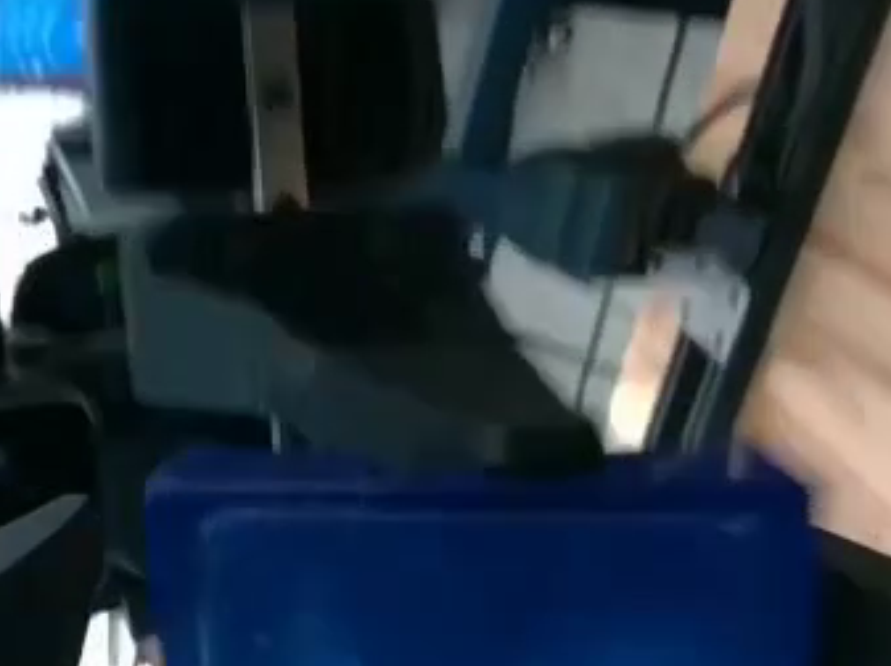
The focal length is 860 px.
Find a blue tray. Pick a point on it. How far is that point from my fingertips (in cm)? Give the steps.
Where the fingertips would meet: at (401, 527), depth ≈ 11.0 cm
Blue tray: at (458, 638), depth ≈ 7.6 cm
Forward = object depth − fingertip depth = 7.6 − 11.0 = -3.4 cm
Right of the fingertips ≈ 0.2 cm
Down from the fingertips ≈ 0.4 cm
Total distance = √(forward² + right² + down²) = √((-3.4)² + 0.2² + 0.4²) = 3.4 cm
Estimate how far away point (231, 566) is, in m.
0.078
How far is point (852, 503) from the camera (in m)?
0.450
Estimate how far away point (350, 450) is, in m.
0.098
